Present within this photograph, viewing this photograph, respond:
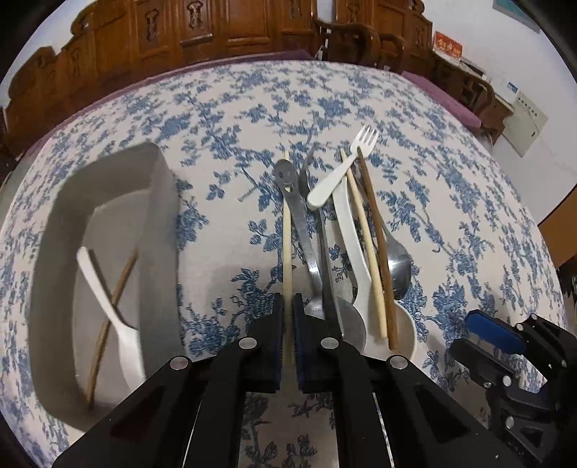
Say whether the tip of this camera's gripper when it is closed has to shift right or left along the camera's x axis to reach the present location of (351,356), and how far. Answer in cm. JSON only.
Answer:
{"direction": "right", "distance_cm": 2.3}

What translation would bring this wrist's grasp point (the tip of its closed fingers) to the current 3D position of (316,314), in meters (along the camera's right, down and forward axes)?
(0.019, 0.011, 0.010)

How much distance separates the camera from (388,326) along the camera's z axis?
0.406 feet

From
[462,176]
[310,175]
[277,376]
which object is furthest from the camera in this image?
[462,176]

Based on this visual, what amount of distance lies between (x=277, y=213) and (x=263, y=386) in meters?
0.135

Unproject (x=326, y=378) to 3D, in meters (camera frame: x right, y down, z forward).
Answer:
(0.013, 0.046, 0.066)

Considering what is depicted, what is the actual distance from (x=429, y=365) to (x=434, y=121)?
1.392ft

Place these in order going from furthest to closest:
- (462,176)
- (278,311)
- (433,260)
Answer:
(462,176) > (433,260) > (278,311)

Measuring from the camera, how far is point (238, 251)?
16.0 cm

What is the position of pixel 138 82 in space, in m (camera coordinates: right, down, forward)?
(-0.713, -0.775, 0.651)

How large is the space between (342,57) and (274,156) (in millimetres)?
763

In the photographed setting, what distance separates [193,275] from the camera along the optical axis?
149 mm

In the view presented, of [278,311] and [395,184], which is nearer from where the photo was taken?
[278,311]

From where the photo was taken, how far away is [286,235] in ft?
0.529

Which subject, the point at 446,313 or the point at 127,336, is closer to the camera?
the point at 127,336

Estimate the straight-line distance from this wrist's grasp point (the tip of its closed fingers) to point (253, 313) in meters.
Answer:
0.026

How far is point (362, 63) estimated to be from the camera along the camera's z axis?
50.8cm

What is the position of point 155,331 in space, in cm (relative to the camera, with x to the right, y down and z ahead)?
(-6.9, 4.5, 9.4)

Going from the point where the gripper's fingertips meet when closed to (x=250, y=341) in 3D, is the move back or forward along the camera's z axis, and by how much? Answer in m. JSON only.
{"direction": "back", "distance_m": 0.050}

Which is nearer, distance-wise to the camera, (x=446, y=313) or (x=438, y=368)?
(x=438, y=368)

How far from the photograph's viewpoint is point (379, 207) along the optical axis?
0.189 m

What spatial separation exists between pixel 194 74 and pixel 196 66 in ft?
1.836

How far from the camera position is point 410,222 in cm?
18.4

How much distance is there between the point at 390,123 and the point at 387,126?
0.019 m

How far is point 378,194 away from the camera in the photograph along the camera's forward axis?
0.196 metres

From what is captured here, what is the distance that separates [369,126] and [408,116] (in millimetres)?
125

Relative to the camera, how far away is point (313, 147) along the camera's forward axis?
0.733 ft
